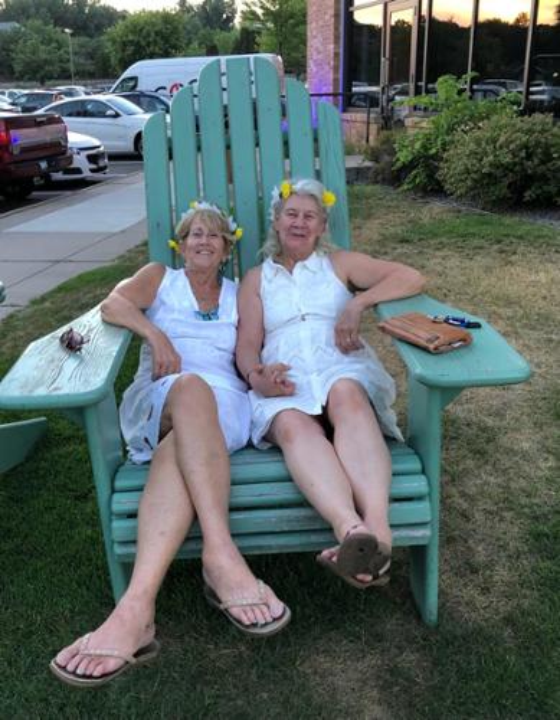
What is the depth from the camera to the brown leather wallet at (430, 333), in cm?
214.8
